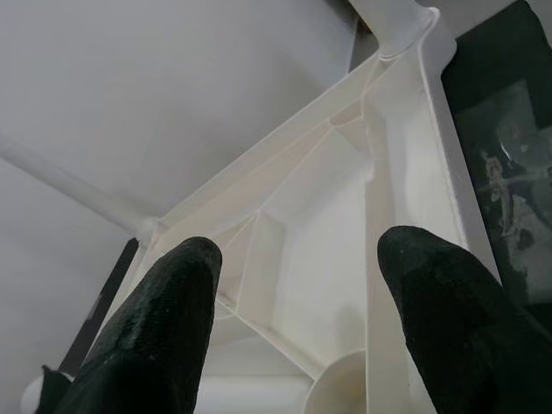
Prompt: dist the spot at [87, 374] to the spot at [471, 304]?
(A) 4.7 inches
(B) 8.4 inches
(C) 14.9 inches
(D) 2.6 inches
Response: (D) 2.6 inches

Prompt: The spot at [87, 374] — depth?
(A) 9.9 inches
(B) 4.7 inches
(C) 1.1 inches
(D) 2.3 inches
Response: (D) 2.3 inches

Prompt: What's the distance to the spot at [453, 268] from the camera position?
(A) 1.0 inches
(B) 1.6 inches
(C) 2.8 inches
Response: (C) 2.8 inches

